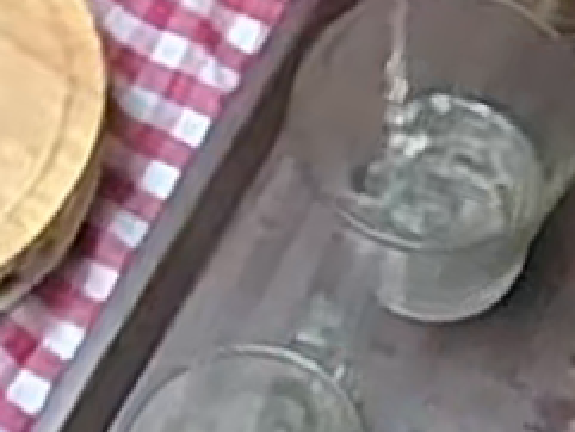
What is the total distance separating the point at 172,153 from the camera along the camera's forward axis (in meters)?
0.69

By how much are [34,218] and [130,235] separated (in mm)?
54

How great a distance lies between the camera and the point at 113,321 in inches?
26.27

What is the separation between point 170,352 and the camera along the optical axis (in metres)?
0.66

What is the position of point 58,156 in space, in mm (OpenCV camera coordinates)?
(-77, -20, 635)

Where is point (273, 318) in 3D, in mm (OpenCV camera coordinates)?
(-5, 36, 659)

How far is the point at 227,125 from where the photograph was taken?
0.68m

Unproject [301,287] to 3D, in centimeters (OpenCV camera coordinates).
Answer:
(0.5, 2.5, 66.1)

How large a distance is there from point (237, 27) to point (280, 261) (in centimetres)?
10.0

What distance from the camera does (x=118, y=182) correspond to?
67.9 cm

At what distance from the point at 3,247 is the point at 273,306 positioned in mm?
98

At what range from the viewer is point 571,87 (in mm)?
614

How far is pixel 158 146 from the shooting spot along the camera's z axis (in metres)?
0.69

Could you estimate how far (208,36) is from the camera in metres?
0.71

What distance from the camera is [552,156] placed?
0.61m
